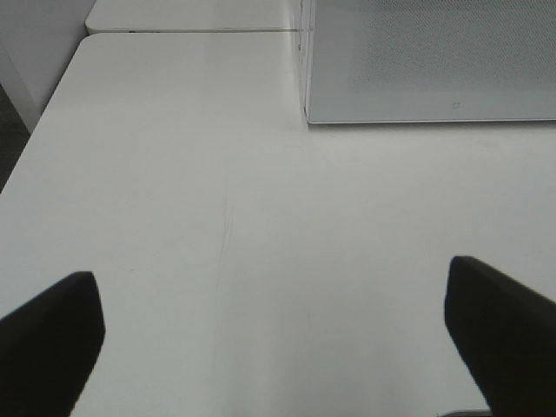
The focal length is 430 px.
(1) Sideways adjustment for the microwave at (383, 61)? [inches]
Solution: 5 inches right
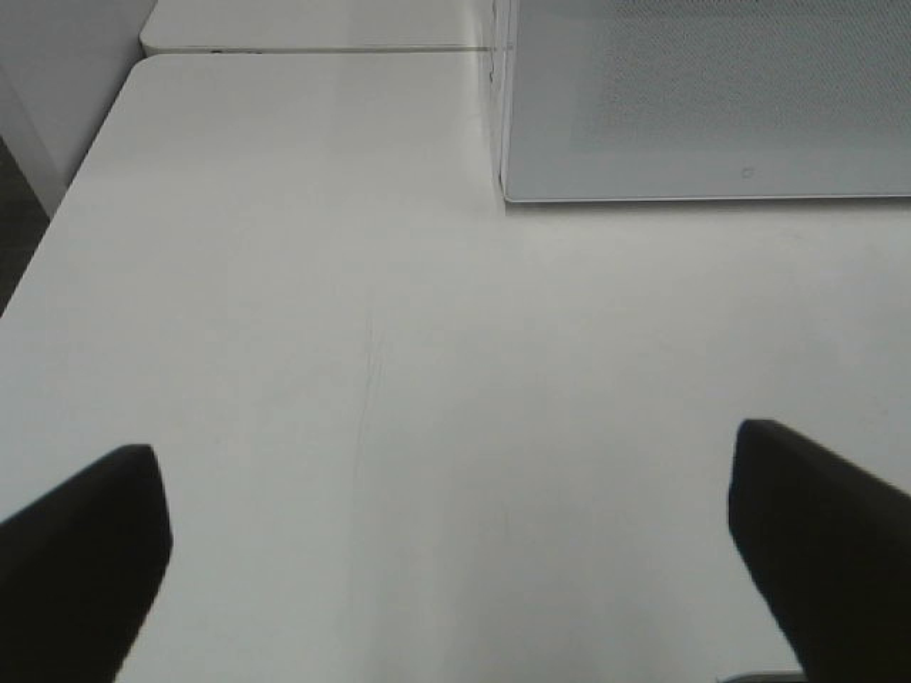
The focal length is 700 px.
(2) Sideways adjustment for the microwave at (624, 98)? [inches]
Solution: 5 inches right
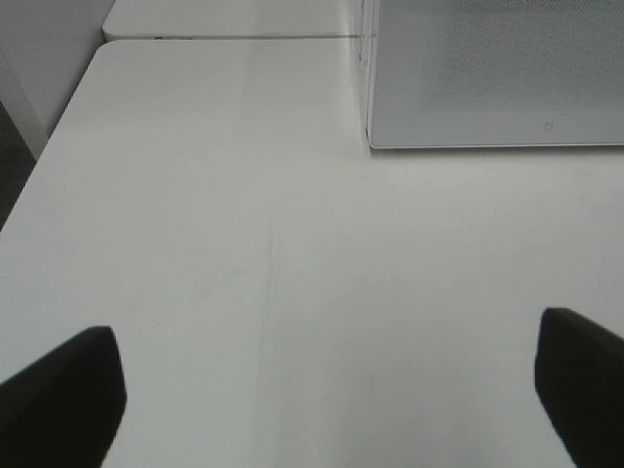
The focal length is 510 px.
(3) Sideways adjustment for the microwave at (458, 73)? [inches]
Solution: 5 inches right
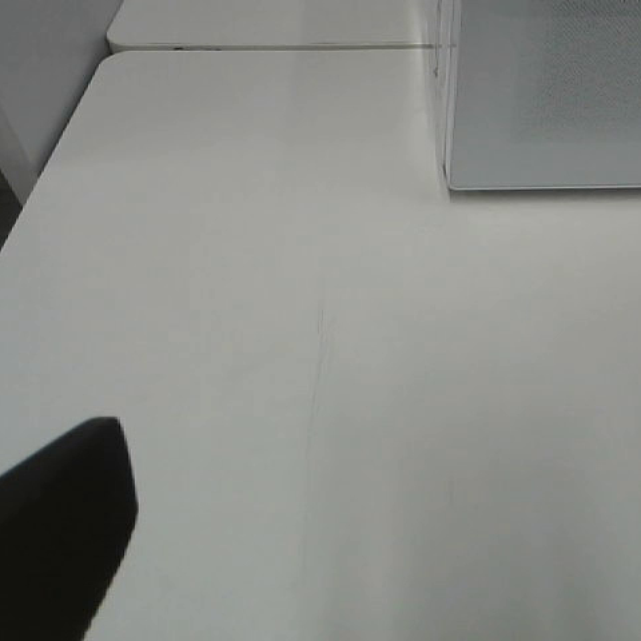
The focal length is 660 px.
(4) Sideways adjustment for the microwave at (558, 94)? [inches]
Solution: 5 inches right
